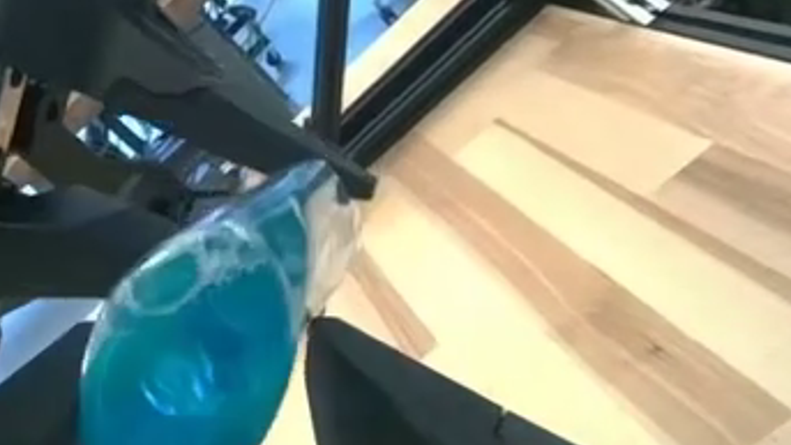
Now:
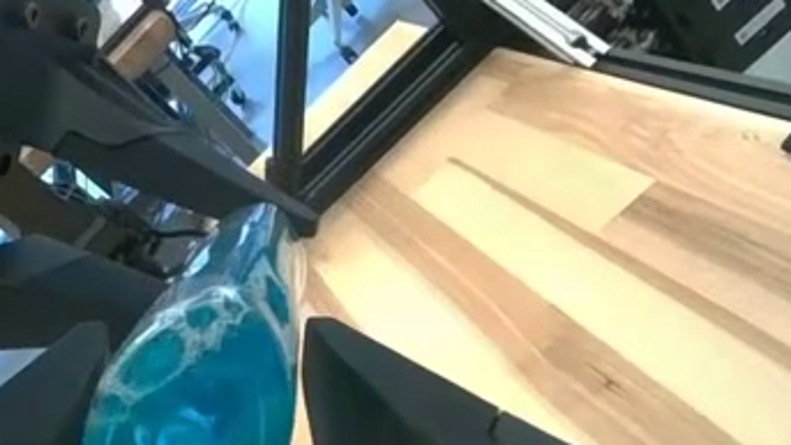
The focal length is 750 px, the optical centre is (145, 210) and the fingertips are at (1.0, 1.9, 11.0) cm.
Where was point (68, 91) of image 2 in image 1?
[122, 36]
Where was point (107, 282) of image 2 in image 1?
[148, 234]
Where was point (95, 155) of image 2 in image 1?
[147, 104]
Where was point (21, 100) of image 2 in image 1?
[74, 44]
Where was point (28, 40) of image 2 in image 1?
out of view
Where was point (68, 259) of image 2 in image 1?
[112, 210]
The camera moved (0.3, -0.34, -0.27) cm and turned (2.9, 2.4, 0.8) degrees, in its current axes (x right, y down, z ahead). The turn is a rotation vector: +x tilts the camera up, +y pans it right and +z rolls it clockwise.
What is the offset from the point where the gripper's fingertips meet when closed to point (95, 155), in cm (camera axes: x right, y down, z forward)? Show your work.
Same point in image 1: (147, 104)
Lens distortion: small, but the shift is too small to rely on once the turn is undone
Estimated depth ~ 14.6 cm
Right of the camera = (x - centre x) * depth / focal length = (95 - 145) * 14.6 / 750 = -1.0 cm
Down from the camera = (y - centre y) * depth / focal length = (155 - 210) * 14.6 / 750 = -1.1 cm
Offset = (right, down, depth) - fingertips = (-1.0, -1.1, 14.6) - (1.0, 1.9, 11.0) = (-2.0, -3.0, 3.6) cm
Between the fingers? no
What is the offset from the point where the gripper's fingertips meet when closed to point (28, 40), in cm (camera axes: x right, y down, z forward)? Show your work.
Same point in image 1: out of view, so can't triangulate
Estimated depth ~ 14.5 cm
Right of the camera = (x - centre x) * depth / focal length = (28 - 145) * 14.5 / 750 = -2.3 cm
Down from the camera = (y - centre y) * depth / focal length = (40 - 210) * 14.5 / 750 = -3.3 cm
Offset = (right, down, depth) - fingertips = (-2.3, -3.3, 14.5) - (1.0, 1.9, 11.0) = (-3.3, -5.2, 3.5) cm
Between the fingers? no
